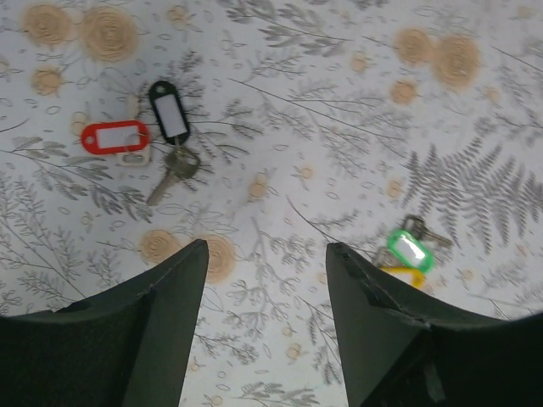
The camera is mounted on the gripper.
Determine if the red tag seen at [127, 136] is positioned left of the end effector.
yep
How far forward must the end effector still travel before its fingertips draw even with the green tag seen at [405, 248] (cm)?
It's 7.3 cm.
Along the gripper's pointing direction, how far is the fingertip plane from the red tag seen at [127, 136] (cm)?
Around 11.4 cm to go.
what's the side-to-side gap from the fingers to the green tag seen at [405, 248]
Report lengths in cm.
Around 11.8 cm right.
